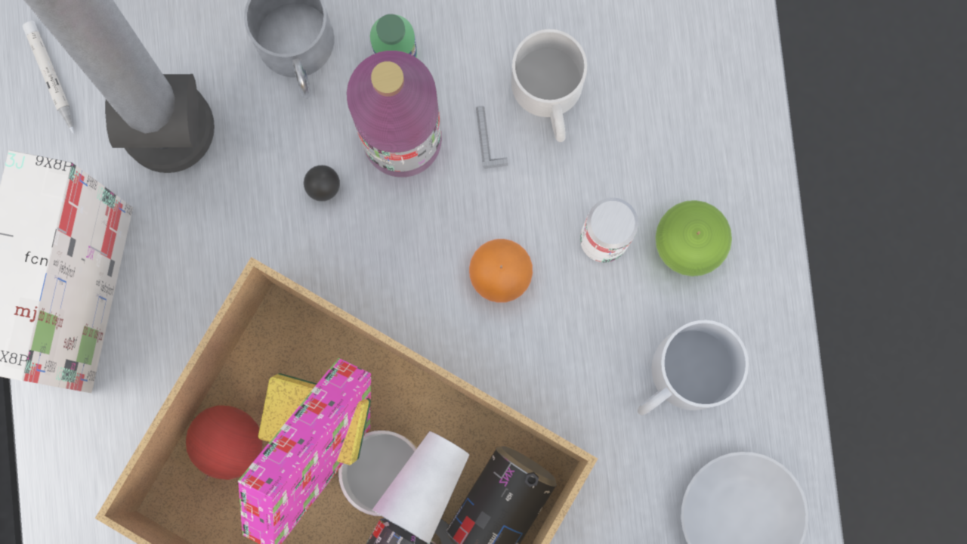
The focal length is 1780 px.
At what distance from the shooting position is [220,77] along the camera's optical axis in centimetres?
197.4

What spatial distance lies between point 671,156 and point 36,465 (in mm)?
770

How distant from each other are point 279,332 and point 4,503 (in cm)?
96.7

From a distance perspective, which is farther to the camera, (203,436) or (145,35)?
(145,35)

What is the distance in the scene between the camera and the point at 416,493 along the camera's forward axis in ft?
5.760

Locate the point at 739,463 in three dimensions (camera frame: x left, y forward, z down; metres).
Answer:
(-0.274, 1.909, 0.205)

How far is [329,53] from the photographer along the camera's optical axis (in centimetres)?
196.2

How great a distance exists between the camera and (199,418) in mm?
1869

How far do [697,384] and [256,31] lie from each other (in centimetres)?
61.9

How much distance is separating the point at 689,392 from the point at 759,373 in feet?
0.263

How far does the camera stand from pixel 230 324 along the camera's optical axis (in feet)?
6.032

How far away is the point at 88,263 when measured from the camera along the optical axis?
180.6cm

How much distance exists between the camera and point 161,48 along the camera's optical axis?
1977mm

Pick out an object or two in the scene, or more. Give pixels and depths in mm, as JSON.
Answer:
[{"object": "can", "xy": [502, 501], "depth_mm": 1837}, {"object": "bottle", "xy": [396, 112], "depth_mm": 1699}]

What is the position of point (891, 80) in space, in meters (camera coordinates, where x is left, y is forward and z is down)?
(-0.649, 2.829, -0.304)

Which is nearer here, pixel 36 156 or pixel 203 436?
pixel 36 156

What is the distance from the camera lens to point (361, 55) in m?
1.976

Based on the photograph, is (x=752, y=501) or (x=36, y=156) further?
(x=752, y=501)
